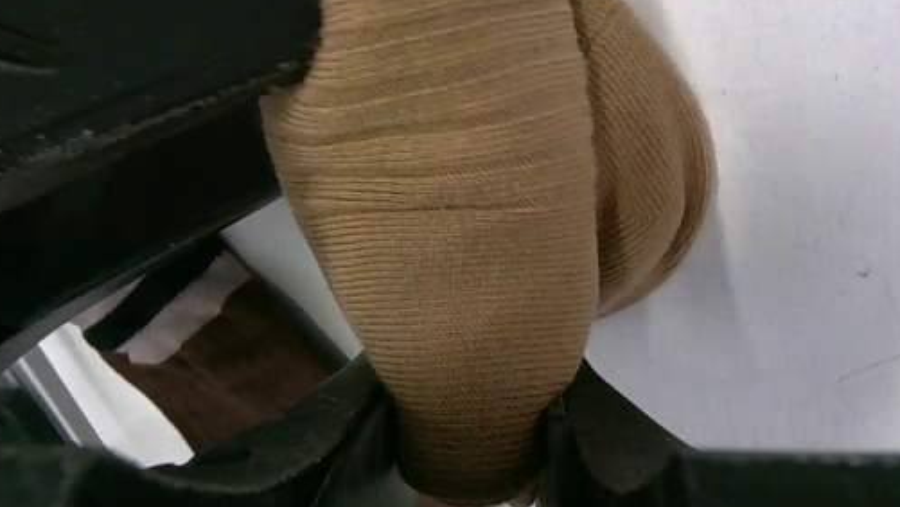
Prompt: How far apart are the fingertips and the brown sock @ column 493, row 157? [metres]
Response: 0.063

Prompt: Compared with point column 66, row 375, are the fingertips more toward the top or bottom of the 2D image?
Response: top

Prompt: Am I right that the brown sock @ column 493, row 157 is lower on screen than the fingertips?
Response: no

